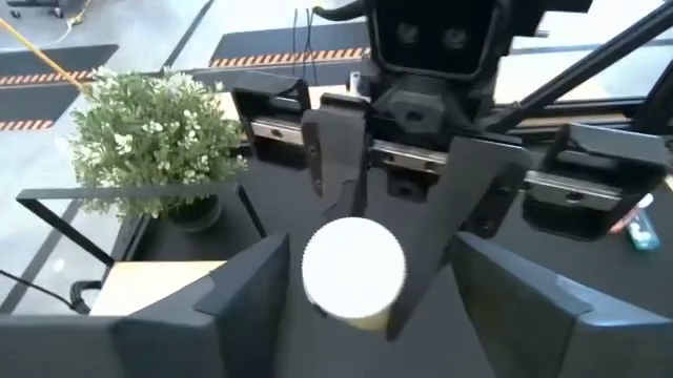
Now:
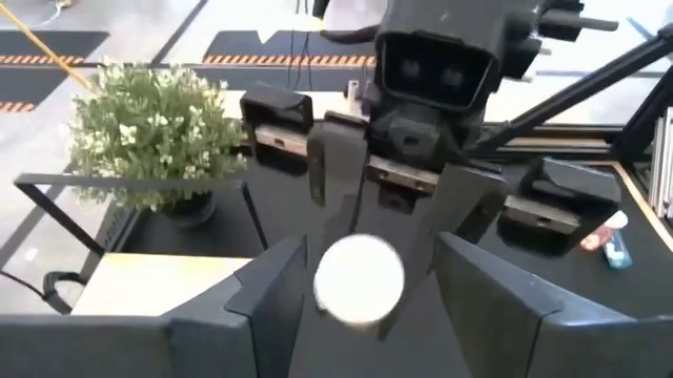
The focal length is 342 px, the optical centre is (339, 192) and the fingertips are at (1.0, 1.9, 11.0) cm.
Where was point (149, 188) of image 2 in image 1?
[149, 196]
